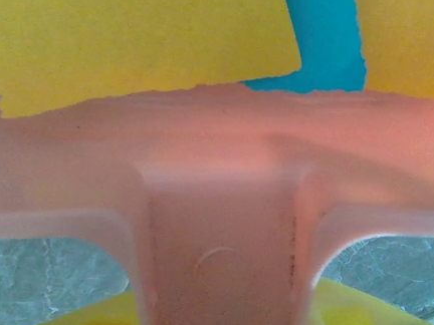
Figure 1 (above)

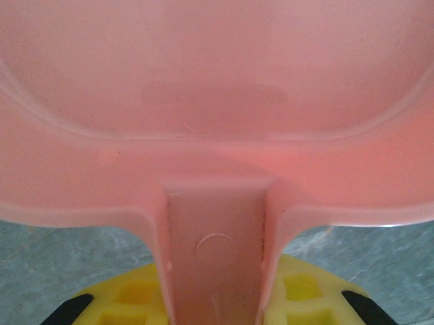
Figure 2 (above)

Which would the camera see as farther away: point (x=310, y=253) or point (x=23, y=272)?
point (x=310, y=253)
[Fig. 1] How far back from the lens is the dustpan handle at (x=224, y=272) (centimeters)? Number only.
6.4
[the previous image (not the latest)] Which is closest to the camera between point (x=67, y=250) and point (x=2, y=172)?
point (x=2, y=172)
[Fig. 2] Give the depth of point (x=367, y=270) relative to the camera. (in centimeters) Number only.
38.0
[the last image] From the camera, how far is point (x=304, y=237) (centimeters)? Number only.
35.9
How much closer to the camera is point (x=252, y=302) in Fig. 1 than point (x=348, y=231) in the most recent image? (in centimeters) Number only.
30.3
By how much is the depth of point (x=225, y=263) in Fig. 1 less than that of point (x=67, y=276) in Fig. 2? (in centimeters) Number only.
25.4
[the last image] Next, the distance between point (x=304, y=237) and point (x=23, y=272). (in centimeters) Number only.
34.9
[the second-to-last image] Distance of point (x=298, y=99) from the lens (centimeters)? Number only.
7.1
